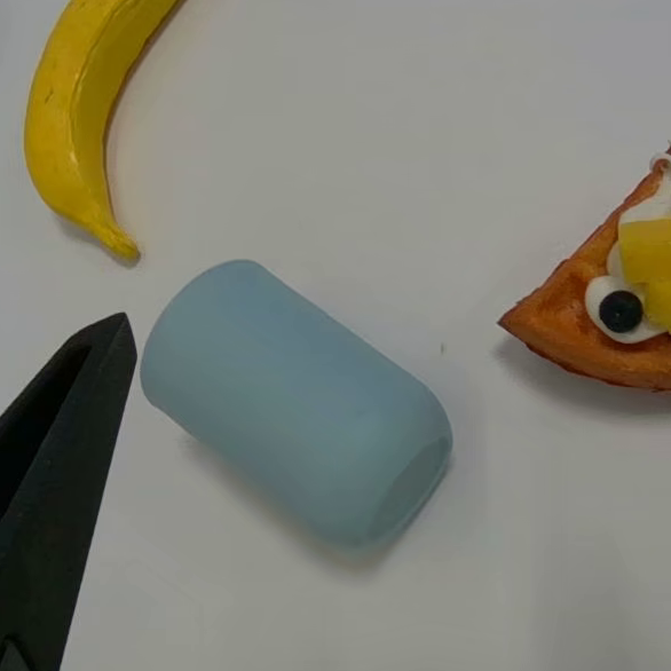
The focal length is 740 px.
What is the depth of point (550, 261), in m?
0.29
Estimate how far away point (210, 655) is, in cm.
32.3
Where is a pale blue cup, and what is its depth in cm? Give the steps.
Location: (271, 384)
Edge pixels: (165, 310), (425, 500)
Size in pixels = sqrt((425 - 165)^2 + (500 - 310)^2) = 322 px
True size ≈ 11.8 cm
Distance = focal length * true size / size in pixels = 740 * 11.8 / 322 = 27.1 cm
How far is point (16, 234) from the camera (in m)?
0.42
